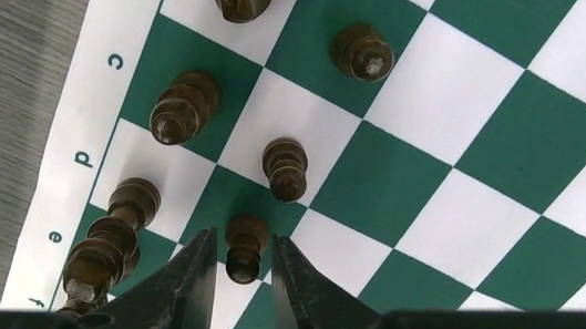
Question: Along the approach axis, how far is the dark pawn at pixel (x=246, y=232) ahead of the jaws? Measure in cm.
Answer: Approx. 0.5 cm.

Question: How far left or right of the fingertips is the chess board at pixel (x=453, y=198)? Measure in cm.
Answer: Right 7.5 cm.

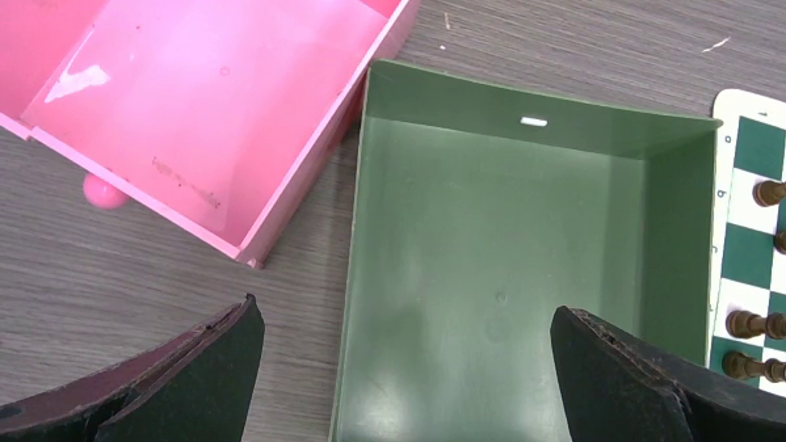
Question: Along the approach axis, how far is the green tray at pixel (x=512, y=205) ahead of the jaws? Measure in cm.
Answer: Approx. 13.6 cm.

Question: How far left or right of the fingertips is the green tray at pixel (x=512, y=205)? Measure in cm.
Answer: Right 5.9 cm.

